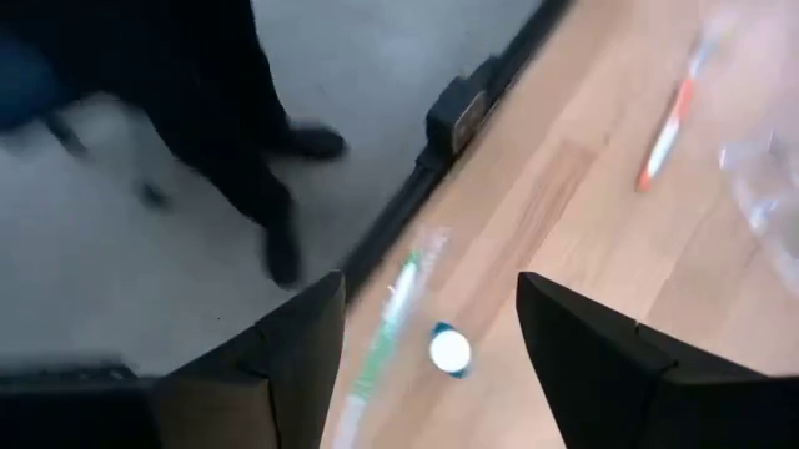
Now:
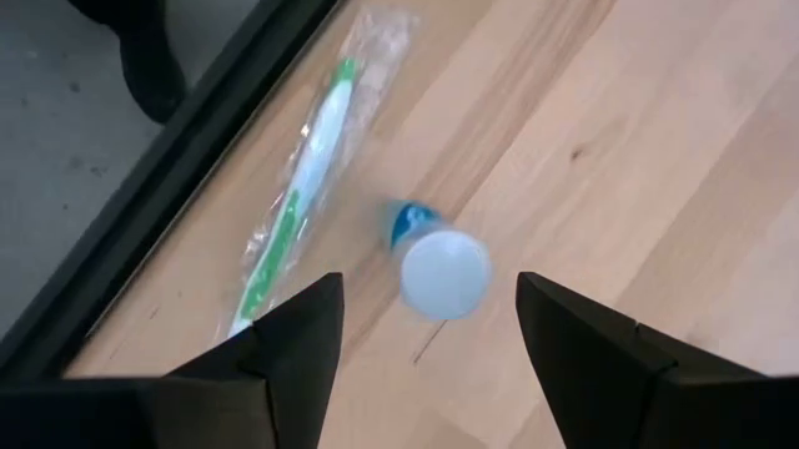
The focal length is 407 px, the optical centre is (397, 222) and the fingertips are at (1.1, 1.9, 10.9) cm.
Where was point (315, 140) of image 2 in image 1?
[397, 294]
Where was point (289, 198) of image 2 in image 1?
[382, 326]
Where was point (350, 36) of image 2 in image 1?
[415, 240]
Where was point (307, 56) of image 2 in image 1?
[394, 248]
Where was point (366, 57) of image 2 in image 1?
[423, 250]
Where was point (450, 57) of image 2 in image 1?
[469, 247]
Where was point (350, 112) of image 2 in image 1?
[415, 279]
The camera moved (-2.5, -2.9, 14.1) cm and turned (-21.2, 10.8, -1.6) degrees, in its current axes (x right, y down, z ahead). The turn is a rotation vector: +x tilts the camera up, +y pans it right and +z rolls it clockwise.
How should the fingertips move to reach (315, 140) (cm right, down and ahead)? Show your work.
Match in image 1: (397, 294)
Lens distortion: small
With the camera's turn undone = (397, 294) rotated by (21.2, -10.8, 1.6) degrees = (318, 140)
Shift in x = 318 - 315 = 3 px, too small to triangulate
Depth ≈ 17.4 cm
Right of the camera = (x - centre x) * depth / focal length = (315 - 397) * 17.4 / 407 = -3.5 cm
Down from the camera = (y - centre y) * depth / focal length = (140 - 222) * 17.4 / 407 = -3.5 cm
Offset = (right, down, depth) - fingertips = (-3.5, -3.5, 17.4) - (1.1, 1.9, 10.9) = (-4.6, -5.4, 6.5) cm
If I closed now, would that point be between the fingertips? no
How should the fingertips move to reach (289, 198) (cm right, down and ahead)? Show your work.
Match in image 1: (382, 326)
Lens distortion: small
With the camera's turn undone = (382, 326) rotated by (21.2, -10.8, 1.6) degrees = (303, 172)
Shift in y = 172 - 198 = -26 px
Pixels from centre = 172 - 222 = -50 px
Depth = (focal length * move down - pixels from centre * move ahead) / shift = (407 * (-2.9) - (-50) * 14.1) / (-26) = (-1180.3 - (-705)) / (-26) = -475.3 / (-26) = 18.3 cm
Right of the camera = (x - centre x) * depth / focal length = (289 - 397) * 18.3 / 407 = -4.9 cm
Down from the camera = (y - centre y) * depth / focal length = (198 - 222) * 18.3 / 407 = -1.1 cm
Offset = (right, down, depth) - fingertips = (-4.9, -1.1, 18.3) - (1.1, 1.9, 10.9) = (-6.0, -3.0, 7.4) cm
If I closed now, would that point be between the fingertips? no
